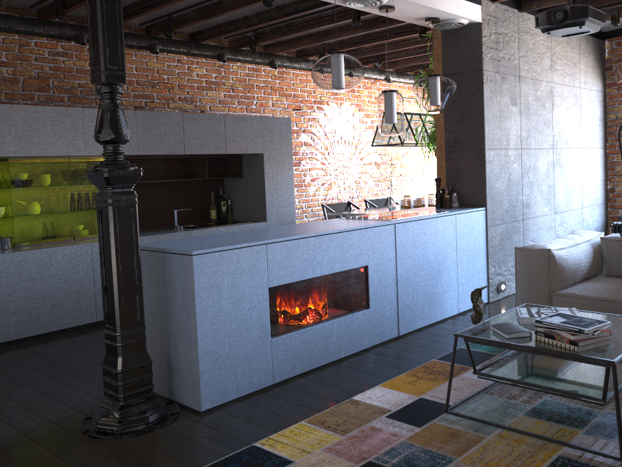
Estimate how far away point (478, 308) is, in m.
2.925
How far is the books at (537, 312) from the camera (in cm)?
317.1
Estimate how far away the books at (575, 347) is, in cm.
275.4
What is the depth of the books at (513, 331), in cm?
293.6
